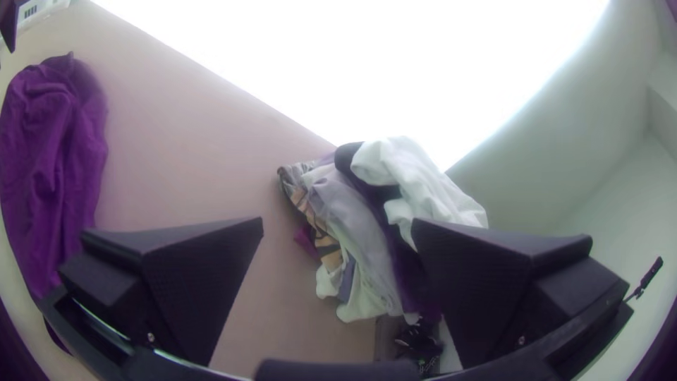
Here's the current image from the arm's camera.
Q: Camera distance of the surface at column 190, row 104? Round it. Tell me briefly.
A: The depth is 41cm.
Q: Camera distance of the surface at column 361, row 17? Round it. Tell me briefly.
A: The depth is 59cm.
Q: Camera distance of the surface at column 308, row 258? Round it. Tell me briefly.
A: The depth is 37cm.
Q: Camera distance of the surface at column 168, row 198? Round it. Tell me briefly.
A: The depth is 28cm.
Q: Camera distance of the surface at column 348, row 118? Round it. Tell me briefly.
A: The depth is 79cm.
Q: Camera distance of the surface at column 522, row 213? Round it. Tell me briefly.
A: The depth is 90cm.
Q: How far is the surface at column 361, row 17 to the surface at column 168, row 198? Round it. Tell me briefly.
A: About 63cm, straight-line.
